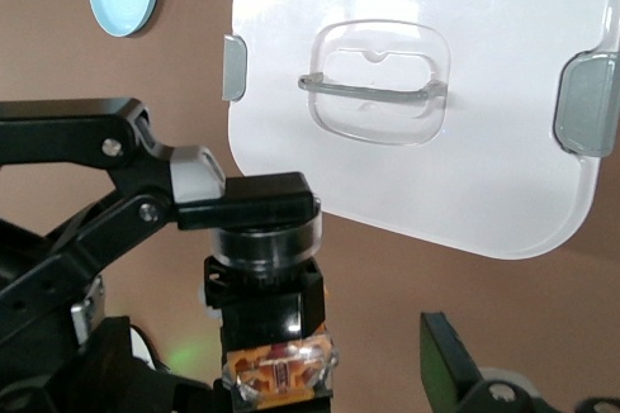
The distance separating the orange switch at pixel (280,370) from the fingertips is 1.5 inches.
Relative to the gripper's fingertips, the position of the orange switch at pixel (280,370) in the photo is lower.
